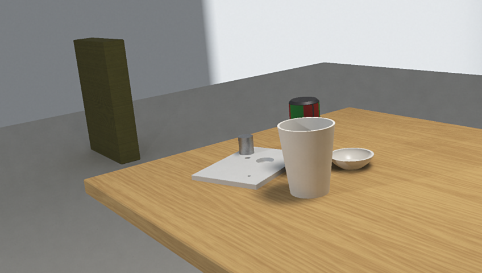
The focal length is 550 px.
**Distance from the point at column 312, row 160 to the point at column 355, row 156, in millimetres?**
206

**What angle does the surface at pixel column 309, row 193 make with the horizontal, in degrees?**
83

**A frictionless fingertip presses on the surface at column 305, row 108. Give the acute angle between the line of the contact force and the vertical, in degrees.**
90

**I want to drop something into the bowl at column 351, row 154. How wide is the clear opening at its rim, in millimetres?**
73

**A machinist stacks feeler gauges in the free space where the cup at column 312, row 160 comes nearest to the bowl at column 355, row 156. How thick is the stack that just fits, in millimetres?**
65

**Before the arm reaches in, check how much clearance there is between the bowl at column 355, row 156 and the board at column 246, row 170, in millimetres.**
61

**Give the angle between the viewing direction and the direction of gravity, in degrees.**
75

